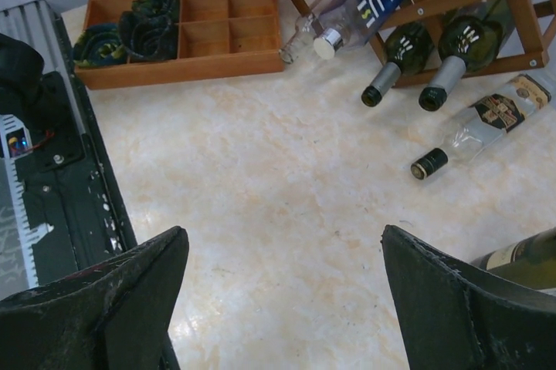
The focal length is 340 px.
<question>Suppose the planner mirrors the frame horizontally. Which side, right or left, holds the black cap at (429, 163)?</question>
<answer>left</answer>
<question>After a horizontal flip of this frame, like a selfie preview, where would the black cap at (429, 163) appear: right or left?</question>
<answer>left</answer>
